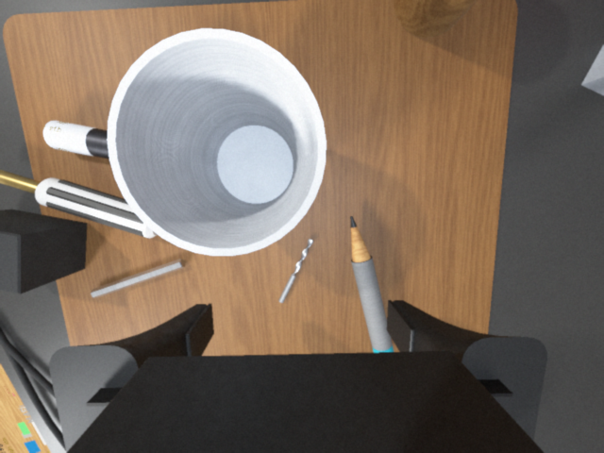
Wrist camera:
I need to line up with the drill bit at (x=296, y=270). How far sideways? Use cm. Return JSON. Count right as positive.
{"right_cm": -0.2}
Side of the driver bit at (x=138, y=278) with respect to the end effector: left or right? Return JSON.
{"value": "left"}
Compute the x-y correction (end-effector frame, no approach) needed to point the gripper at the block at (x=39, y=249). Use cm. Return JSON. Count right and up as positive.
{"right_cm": -15.8, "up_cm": 2.8}
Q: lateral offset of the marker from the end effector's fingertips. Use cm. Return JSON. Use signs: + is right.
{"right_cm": 4.9}
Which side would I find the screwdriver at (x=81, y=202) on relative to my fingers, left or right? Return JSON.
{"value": "left"}
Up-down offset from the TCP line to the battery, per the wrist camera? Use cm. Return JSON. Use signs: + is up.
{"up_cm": 9.5}
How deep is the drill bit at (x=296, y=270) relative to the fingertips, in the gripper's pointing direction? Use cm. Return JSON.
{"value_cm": 5.9}
